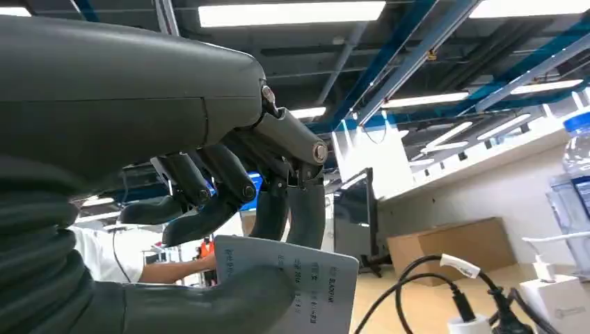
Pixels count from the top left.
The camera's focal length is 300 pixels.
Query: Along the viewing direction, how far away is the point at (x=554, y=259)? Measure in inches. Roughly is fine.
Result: Its depth is about 25 inches.
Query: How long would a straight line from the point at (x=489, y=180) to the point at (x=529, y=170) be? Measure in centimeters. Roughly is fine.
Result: I get 11 centimeters.
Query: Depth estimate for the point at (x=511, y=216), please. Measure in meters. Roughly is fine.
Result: Somewhere near 0.72 meters.
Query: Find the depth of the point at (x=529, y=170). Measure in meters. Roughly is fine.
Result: It's 0.66 meters away.
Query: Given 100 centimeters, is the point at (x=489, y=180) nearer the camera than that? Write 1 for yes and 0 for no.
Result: 1
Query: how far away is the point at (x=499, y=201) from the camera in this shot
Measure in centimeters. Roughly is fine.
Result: Depth: 74 centimeters.
